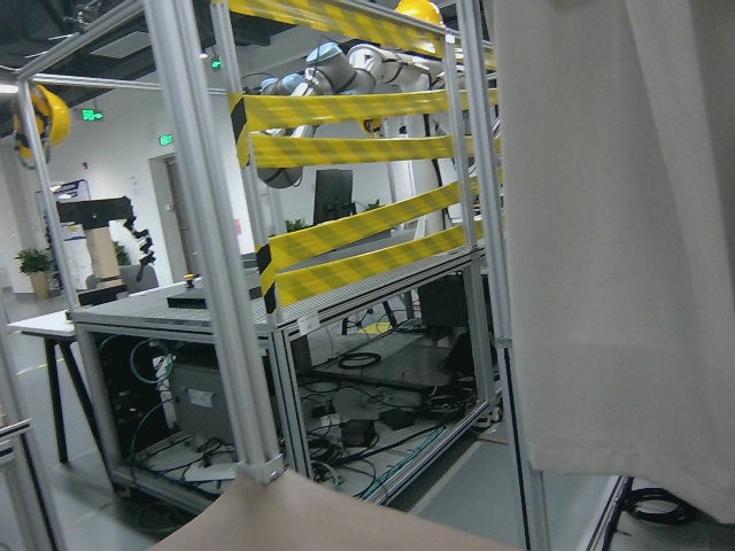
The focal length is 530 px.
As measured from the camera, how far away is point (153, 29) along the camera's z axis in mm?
627

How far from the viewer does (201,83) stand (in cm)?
65.2

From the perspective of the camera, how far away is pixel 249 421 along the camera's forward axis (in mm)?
737

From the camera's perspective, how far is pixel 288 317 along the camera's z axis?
1.39 m

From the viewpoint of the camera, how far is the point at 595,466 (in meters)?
0.66
